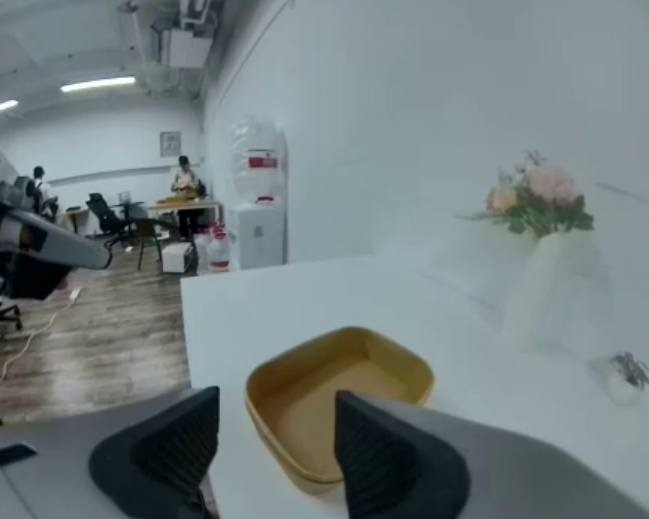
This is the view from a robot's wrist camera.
the spot at pixel <210, 380> z distance from camera: 0.21 meters
the container at <302, 413> camera distance: 0.18 meters
the spot at pixel <232, 401> camera distance: 0.19 meters
closer to camera (the spot at pixel <444, 135> vs the spot at pixel <174, 214>): the spot at pixel <444, 135>
closer to viewer the spot at pixel <289, 145> vs the spot at pixel <166, 255>: the spot at pixel <289, 145>
the container at <302, 413> distance from the spot at pixel <141, 289>: 2.33 meters
straight-line distance the spot at pixel <232, 401> to the spot at pixel <289, 145>: 1.25 meters
direct distance the spot at pixel <210, 380>–the spot at pixel <174, 214>: 4.39 meters
